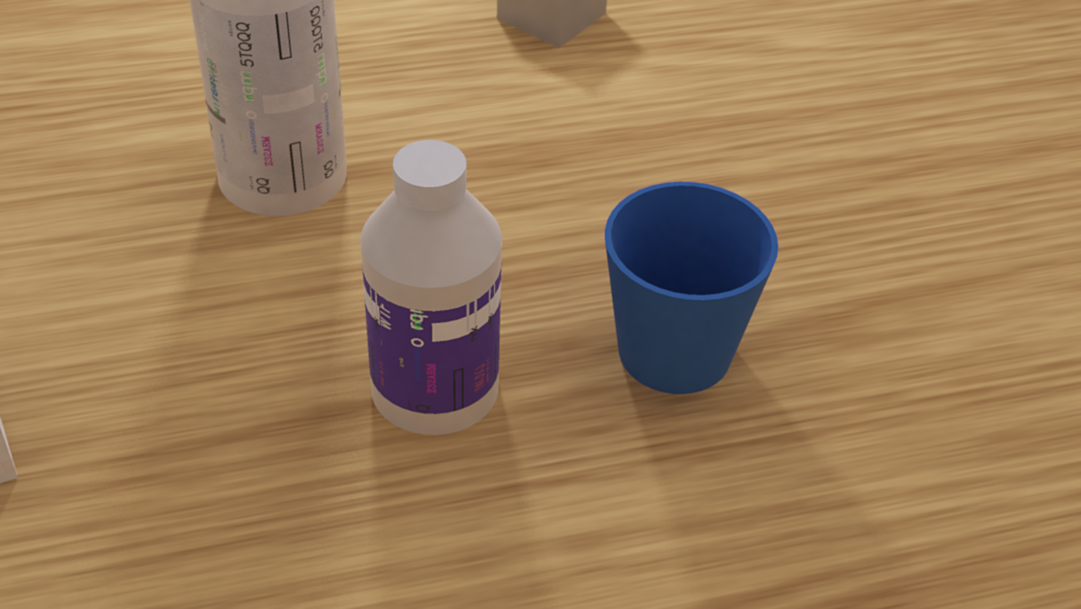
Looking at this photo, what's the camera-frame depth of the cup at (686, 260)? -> 72.6 cm
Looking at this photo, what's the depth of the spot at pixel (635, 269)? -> 71.9 cm
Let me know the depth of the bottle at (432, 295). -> 62.2 cm
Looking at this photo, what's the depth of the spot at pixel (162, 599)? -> 62.0 cm
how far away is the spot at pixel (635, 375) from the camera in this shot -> 71.3 cm
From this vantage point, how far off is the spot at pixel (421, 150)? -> 61.6 cm
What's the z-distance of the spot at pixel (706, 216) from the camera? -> 70.9 cm
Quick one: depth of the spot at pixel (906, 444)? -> 69.3 cm
